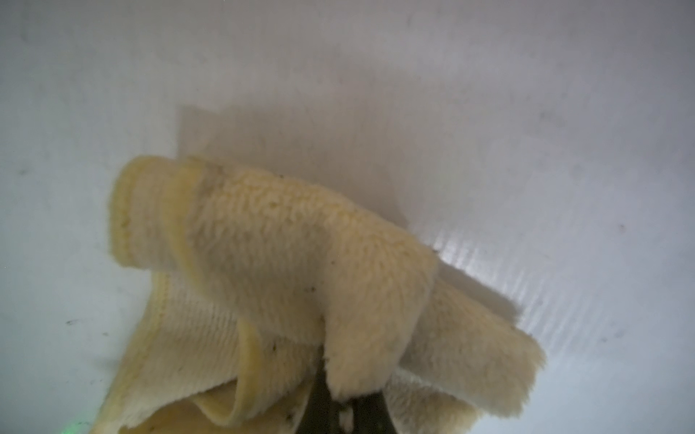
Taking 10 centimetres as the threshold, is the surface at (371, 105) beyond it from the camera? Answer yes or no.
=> no
